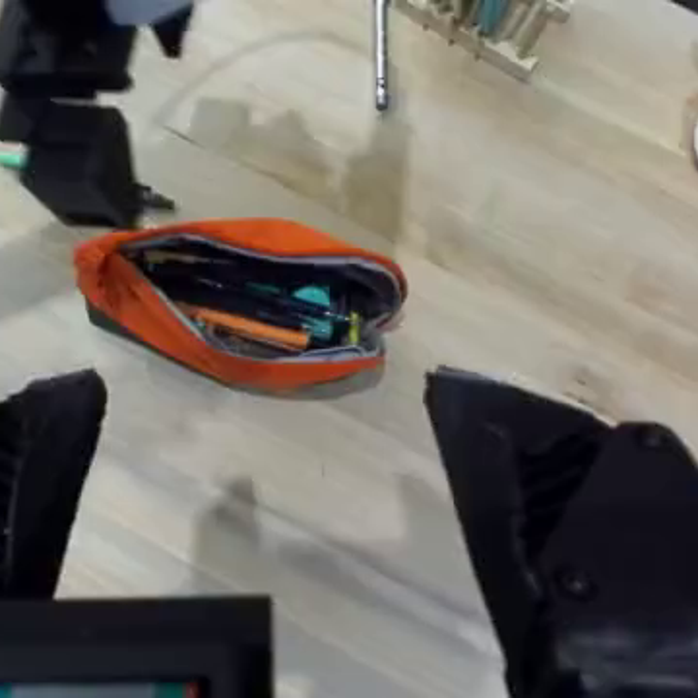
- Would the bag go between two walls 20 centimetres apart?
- yes
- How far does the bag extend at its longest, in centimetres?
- I make the bag about 22.1 centimetres.
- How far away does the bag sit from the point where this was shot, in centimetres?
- 50.4 centimetres or so.
